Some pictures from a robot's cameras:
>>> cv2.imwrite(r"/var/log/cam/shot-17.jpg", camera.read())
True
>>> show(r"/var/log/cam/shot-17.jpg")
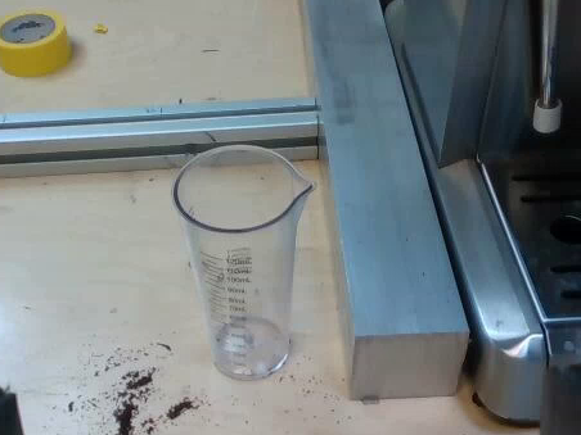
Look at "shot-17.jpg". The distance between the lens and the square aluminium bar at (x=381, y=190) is 41.4cm.
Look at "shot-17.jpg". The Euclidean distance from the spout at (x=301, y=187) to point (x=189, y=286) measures 13.0cm.
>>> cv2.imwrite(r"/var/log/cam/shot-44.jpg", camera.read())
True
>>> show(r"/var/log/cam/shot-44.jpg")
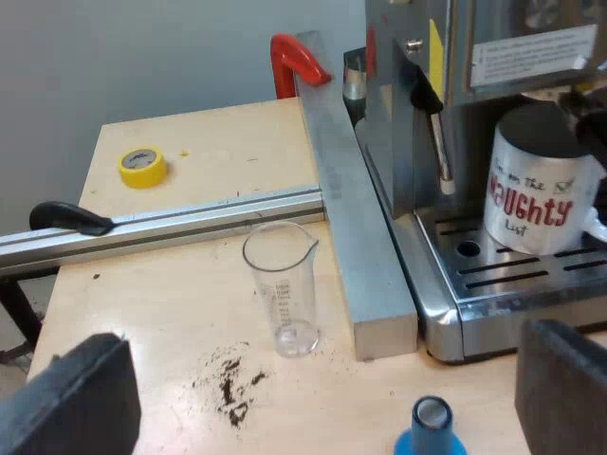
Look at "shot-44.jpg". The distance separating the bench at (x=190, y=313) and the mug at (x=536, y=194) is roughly 31.8cm.
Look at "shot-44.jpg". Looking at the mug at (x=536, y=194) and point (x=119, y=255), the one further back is point (x=119, y=255).
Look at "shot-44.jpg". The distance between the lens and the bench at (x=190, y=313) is 53.9cm.
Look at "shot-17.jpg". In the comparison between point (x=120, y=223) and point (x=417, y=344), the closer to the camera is point (x=417, y=344).
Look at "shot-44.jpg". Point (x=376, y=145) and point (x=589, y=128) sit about 22.8cm from each other.
